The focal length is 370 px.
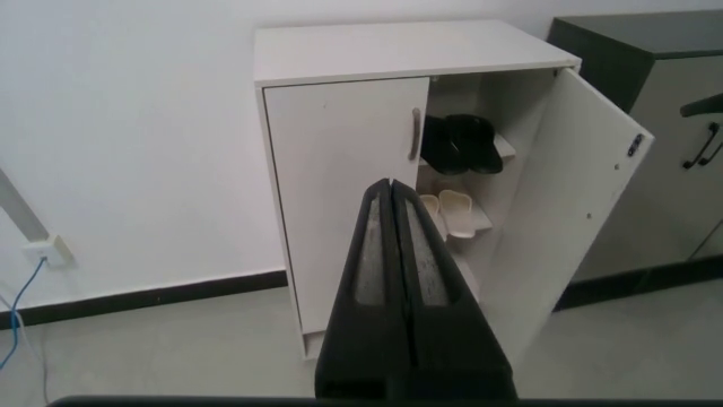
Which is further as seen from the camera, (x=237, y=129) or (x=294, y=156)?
(x=237, y=129)

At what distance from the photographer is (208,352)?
966 millimetres

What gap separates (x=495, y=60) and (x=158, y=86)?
595mm

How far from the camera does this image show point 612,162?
0.525 m

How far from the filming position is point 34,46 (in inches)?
24.32

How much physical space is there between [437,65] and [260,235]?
26.02 inches

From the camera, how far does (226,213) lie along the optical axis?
2.996 ft

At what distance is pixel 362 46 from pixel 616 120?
37.6 cm

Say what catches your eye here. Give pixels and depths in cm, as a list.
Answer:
- door (588, 215): 58.4 cm

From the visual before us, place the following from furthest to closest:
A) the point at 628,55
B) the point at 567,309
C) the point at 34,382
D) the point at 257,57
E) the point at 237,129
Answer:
the point at 567,309 → the point at 34,382 → the point at 237,129 → the point at 628,55 → the point at 257,57

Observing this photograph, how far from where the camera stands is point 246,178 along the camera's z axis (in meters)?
0.863

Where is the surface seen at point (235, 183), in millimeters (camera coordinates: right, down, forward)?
(-288, -56, 865)

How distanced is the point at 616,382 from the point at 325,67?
110.5cm

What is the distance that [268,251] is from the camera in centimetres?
103.1

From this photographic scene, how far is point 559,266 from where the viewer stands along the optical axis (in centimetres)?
66.0

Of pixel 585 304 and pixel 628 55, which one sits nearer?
pixel 628 55

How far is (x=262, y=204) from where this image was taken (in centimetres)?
92.2

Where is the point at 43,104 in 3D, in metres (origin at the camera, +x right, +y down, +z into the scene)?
(-0.576, -0.188, 0.675)
